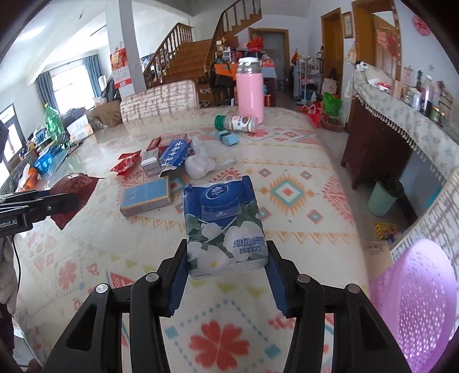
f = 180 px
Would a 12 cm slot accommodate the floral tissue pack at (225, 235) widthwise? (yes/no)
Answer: Yes
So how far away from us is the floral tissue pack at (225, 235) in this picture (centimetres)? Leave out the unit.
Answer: 10.8
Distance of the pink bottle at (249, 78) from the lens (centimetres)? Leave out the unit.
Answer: 34.9
